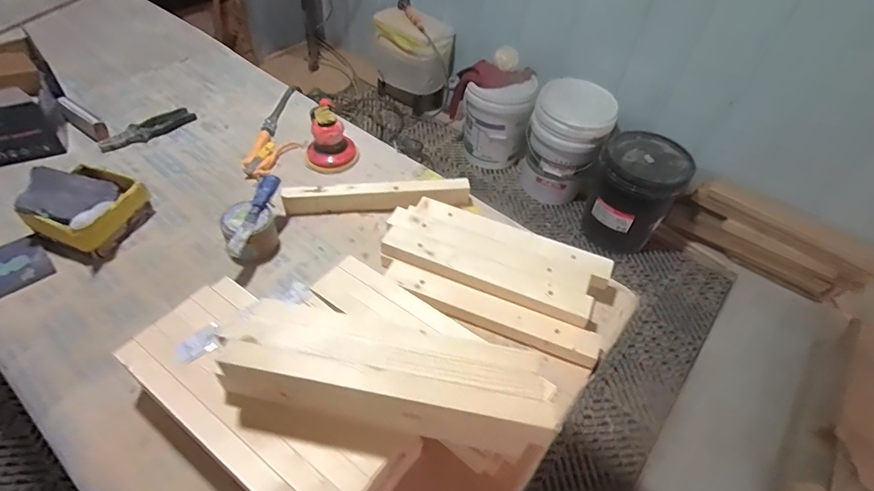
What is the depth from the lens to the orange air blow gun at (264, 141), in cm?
106.8
